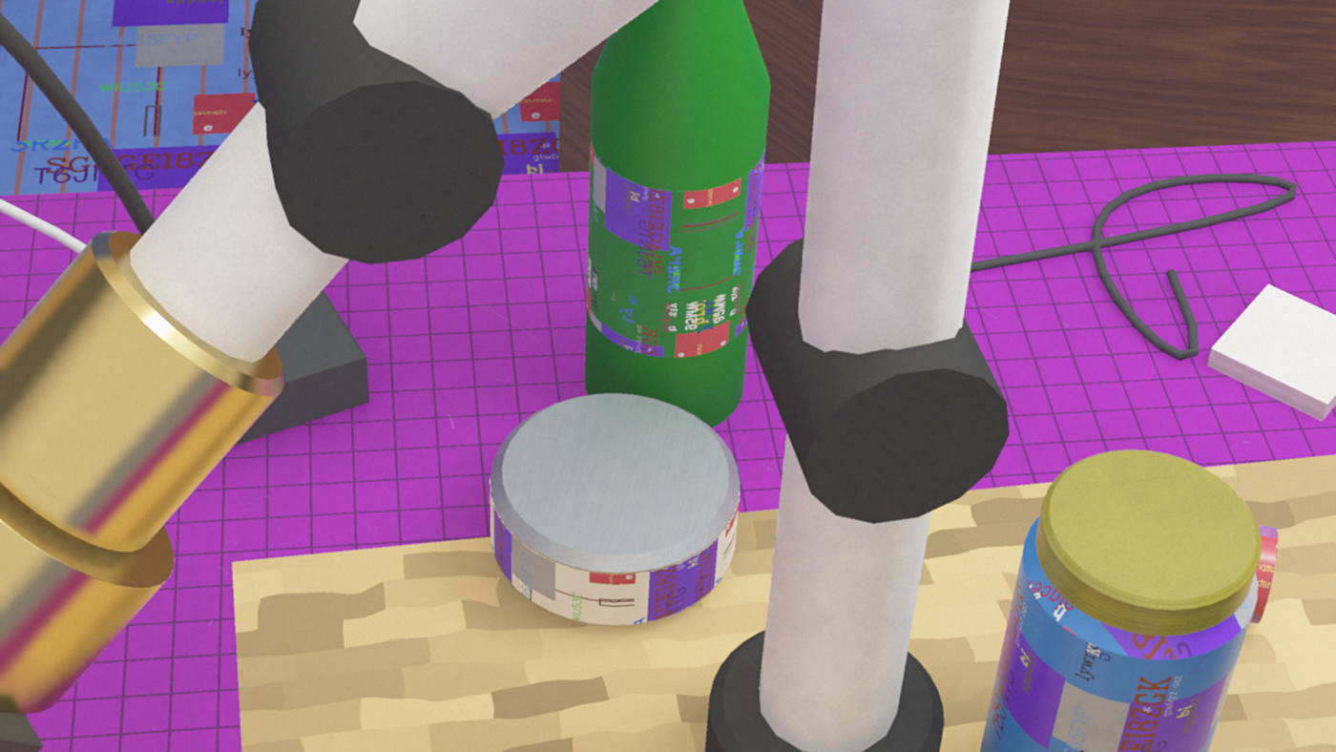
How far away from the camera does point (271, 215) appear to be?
1.882 feet

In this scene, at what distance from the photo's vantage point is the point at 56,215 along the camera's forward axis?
3.066 feet

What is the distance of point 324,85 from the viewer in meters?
0.553

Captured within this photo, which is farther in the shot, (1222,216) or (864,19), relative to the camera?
(1222,216)

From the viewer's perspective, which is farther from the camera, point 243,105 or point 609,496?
point 243,105

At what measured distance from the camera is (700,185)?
2.551 ft

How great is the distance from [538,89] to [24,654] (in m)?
1.907

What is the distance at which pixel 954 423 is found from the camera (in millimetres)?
606

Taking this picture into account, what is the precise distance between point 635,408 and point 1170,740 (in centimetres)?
22.8

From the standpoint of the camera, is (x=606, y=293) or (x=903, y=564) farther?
(x=606, y=293)

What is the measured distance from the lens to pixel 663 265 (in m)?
0.800

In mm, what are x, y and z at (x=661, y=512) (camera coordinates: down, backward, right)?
(46, -780, -2)

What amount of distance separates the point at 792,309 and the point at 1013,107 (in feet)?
5.375

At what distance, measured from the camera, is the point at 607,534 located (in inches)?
30.37

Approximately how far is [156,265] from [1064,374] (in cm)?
41.7

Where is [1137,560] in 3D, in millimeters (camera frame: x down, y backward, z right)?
(52, -654, 131)

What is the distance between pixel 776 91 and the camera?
197.3 centimetres
